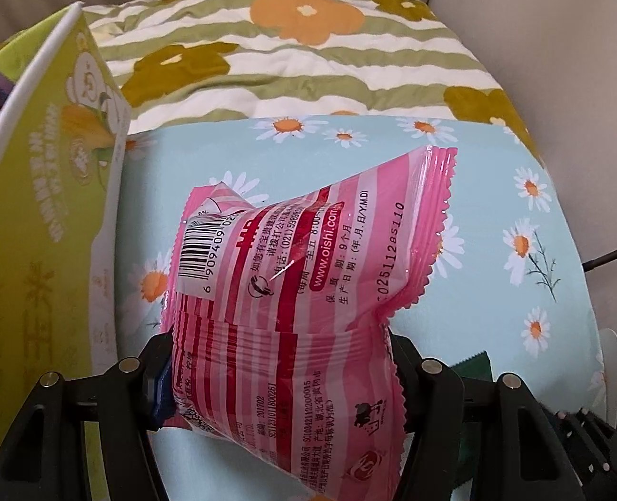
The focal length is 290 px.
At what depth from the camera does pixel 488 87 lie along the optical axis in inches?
20.27

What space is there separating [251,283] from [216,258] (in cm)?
1.4

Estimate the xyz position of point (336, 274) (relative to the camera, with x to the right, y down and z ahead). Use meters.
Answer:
(0.007, 0.006, 0.076)

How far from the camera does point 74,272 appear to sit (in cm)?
10.3

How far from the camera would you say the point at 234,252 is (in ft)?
0.268

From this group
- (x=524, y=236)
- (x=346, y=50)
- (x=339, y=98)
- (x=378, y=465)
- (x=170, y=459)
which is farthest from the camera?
(x=346, y=50)

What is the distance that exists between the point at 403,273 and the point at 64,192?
0.472 feet

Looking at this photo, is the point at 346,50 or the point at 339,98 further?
the point at 346,50

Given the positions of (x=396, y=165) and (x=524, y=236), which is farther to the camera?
(x=524, y=236)

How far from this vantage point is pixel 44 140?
3.15 inches

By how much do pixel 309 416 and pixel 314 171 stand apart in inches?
6.05

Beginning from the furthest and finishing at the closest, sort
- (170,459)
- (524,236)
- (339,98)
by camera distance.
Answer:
(339,98) > (524,236) > (170,459)

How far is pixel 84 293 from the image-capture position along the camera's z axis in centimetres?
10.9

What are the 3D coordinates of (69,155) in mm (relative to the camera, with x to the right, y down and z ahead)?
(-117, -46, 103)

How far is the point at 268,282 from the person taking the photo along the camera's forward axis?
0.078m

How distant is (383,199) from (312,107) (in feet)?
1.404

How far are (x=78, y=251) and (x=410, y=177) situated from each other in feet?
0.472

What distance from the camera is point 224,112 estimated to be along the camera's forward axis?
0.399 m

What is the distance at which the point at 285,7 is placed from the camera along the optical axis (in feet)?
1.788

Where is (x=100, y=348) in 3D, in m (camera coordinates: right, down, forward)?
(-0.101, 0.051, 0.112)

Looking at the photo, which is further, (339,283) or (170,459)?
(170,459)

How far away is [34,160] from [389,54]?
2.214 ft

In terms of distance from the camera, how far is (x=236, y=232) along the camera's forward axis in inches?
3.32
